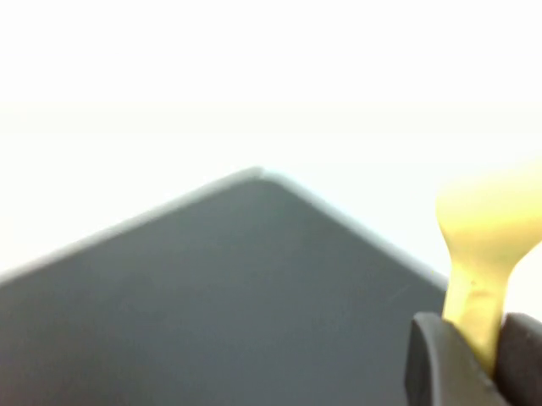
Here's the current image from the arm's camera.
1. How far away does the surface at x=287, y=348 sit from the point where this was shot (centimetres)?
43.3cm
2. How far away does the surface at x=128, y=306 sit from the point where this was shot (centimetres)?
46.7cm
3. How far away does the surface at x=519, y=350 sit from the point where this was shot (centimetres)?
10.7cm
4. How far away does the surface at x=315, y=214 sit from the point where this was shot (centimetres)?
59.3cm
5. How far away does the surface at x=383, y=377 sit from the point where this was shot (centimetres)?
41.2cm
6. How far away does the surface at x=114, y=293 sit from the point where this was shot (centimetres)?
47.9cm
